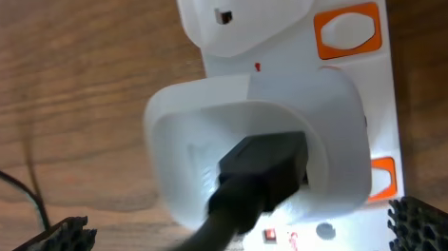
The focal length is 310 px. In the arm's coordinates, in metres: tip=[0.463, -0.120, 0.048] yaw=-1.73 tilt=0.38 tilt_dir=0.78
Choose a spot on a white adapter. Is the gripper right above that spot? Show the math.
White adapter: at (193, 160)
Going straight down, the gripper lands at: (265, 168)
Gap right in the picture ~ -0.011 m
Gap up in the picture ~ 0.023 m
Picture right, in the arm's axes = (cos(yaw), sin(yaw)) = (cos(-1.73), sin(-1.73)) = (-0.159, -0.987)
Picture up, in the arm's axes = (-sin(yaw), cos(yaw)) = (0.987, -0.159)
Move = gap right * picture right + gap up * picture up = -0.011 * (-0.159, -0.987) + 0.023 * (0.987, -0.159) = (0.024, 0.007) m
New position = tip + move = (0.463, -0.120) + (0.024, 0.007) = (0.487, -0.113) m
Length of the move = sqrt(0.024**2 + 0.007**2) = 0.025 m
Lined up (within 0.02 m)? 0.025 >= 0.02, so no
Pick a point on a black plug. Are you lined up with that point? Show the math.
Black plug: at (265, 164)
Going straight down, the gripper lands at: (265, 168)
Gap right in the picture ~ 0.016 m
Gap up in the picture ~ 0.034 m
Picture right, in the arm's axes = (cos(yaw), sin(yaw)) = (cos(-1.73), sin(-1.73)) = (-0.159, -0.987)
Picture up, in the arm's axes = (-sin(yaw), cos(yaw)) = (0.987, -0.159)
Move = gap right * picture right + gap up * picture up = 0.016 * (-0.159, -0.987) + 0.034 * (0.987, -0.159) = (0.031, -0.021) m
New position = tip + move = (0.463, -0.120) + (0.031, -0.021) = (0.494, -0.141) m
Length of the move = sqrt(0.031**2 + (-0.021)**2) = 0.037 m
Lined up (within 0.02 m)? 0.037 >= 0.02, so no
